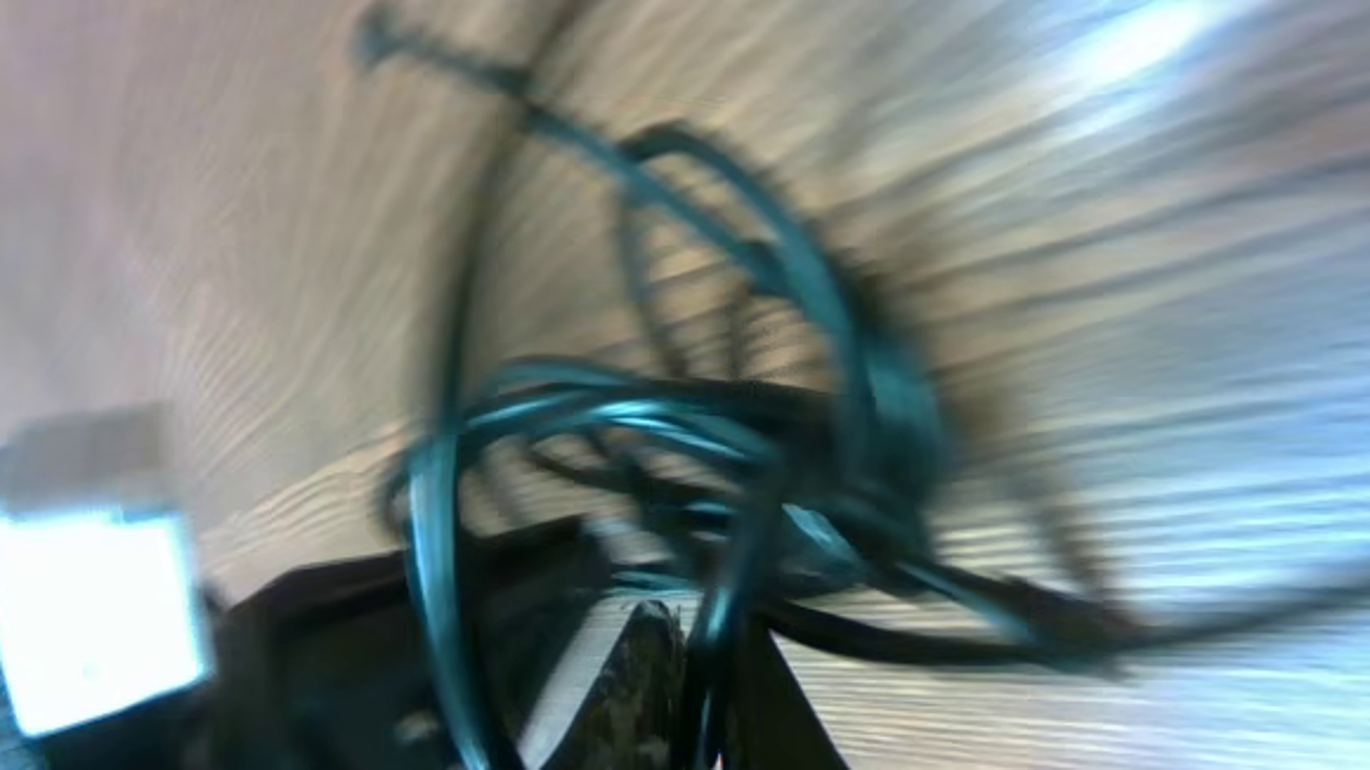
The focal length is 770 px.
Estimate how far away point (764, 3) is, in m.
0.162
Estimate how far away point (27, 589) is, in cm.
11.8
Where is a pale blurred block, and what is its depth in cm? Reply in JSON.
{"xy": [76, 582], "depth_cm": 12.2}
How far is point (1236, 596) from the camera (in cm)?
15.0
